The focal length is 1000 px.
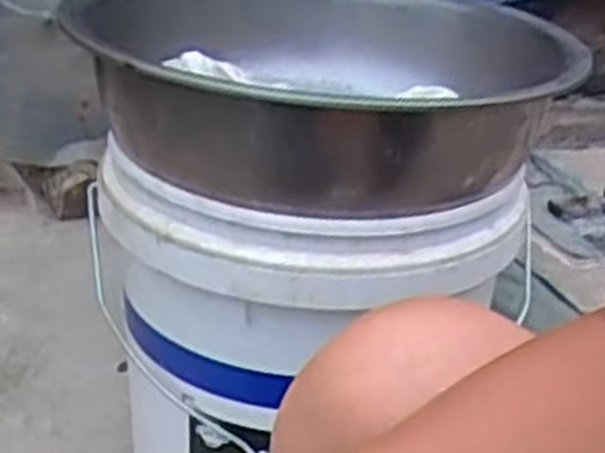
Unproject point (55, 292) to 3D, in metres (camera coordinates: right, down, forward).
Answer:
(-0.298, 0.080, 1.223)

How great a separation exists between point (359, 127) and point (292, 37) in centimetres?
33.4

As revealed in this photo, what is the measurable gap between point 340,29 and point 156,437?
14.71 inches

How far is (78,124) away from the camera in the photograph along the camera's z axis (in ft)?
4.84

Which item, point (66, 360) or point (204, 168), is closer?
point (204, 168)

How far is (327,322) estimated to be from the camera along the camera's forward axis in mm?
636

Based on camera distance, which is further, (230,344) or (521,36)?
(521,36)

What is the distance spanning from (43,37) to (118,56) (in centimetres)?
86.6

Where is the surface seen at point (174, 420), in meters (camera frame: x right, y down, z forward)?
(-0.092, 0.141, 0.725)

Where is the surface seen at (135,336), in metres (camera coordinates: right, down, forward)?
(-0.124, 0.082, 0.748)

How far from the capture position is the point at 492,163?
640mm

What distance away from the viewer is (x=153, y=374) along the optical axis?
2.356ft

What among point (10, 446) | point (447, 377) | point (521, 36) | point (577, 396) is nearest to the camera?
point (577, 396)

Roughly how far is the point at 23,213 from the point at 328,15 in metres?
0.73

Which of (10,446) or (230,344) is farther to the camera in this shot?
(10,446)

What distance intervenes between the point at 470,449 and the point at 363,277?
0.32 meters

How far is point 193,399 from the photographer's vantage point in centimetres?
70.6

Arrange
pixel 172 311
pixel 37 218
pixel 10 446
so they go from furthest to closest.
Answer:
pixel 37 218 → pixel 10 446 → pixel 172 311

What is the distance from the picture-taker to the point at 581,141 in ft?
4.75

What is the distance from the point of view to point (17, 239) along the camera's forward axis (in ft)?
4.50

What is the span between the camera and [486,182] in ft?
2.13

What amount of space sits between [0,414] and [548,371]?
814 millimetres

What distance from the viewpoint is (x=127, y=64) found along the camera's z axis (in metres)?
0.58
